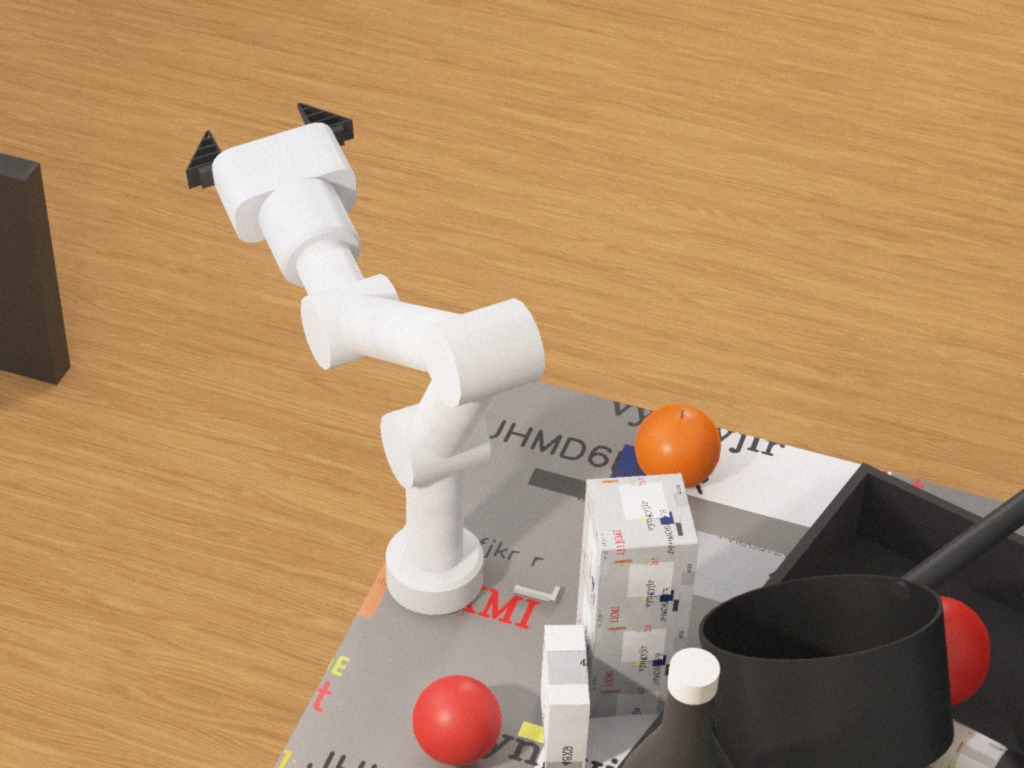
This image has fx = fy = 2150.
Let me know the depth of the ball at column 457, row 720. 1.57 m
How far does the pot at column 846, row 692 lie from the point of view of this shot? 1.42 m
Would you say the box at column 565, row 696 sits under 3 m away from the camera? Answer yes or no. Yes
Distance of point column 596, row 697 from the lens? 1.63 m
